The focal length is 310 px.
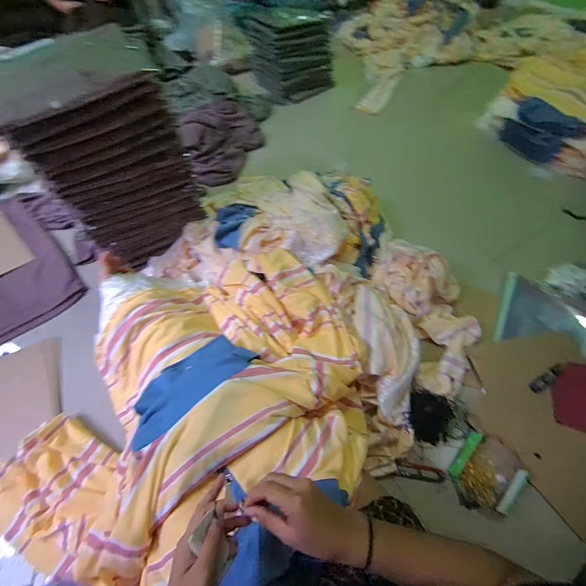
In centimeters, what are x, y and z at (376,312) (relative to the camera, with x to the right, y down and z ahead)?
(18.1, 4.1, 66.5)

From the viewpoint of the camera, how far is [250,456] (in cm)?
46.6

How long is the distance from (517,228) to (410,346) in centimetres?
82.0

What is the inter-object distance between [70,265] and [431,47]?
6.215 feet

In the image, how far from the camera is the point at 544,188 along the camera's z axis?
1028 mm

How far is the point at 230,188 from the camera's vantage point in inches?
40.18

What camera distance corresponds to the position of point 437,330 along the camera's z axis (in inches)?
28.96

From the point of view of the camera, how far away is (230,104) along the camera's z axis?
1.22 m

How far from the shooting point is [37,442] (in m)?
0.57

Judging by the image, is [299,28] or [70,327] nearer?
[70,327]

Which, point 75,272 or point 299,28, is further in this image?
point 299,28

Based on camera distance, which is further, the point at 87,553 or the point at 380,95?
the point at 380,95

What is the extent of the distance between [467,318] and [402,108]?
1.53m

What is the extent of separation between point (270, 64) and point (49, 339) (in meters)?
1.34

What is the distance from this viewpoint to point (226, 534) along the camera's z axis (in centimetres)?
34.8

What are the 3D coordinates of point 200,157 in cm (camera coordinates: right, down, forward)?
(-31.9, -46.6, 105.6)

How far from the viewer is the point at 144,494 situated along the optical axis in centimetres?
44.4

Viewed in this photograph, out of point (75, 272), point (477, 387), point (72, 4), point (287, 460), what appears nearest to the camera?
point (287, 460)

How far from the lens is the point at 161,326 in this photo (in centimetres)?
59.1

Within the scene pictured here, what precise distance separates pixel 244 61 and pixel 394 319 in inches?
56.91

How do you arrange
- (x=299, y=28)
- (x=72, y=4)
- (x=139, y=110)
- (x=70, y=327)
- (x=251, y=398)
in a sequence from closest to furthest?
(x=251, y=398), (x=139, y=110), (x=70, y=327), (x=299, y=28), (x=72, y=4)

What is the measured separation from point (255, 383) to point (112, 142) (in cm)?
53.3

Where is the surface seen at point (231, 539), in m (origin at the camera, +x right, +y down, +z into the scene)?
(-0.069, 0.279, 0.347)
